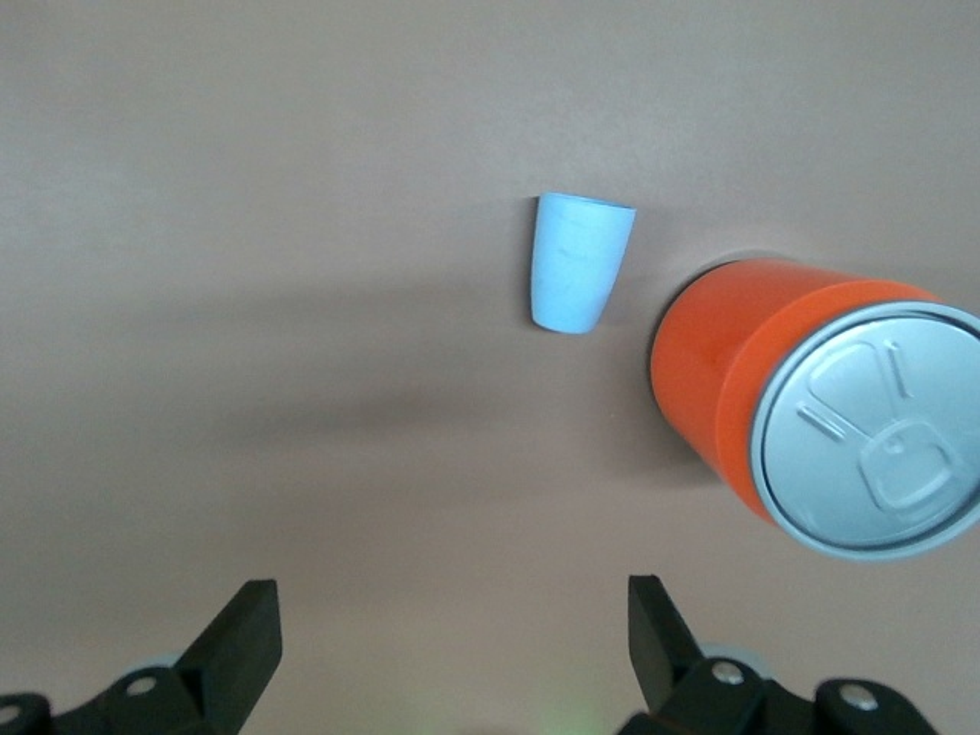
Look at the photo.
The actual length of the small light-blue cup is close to 10.6 centimeters.
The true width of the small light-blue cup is 6.8 centimeters.
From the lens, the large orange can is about 34.2 centimeters away.
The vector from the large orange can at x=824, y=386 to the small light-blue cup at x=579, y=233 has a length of 20.1 centimeters.
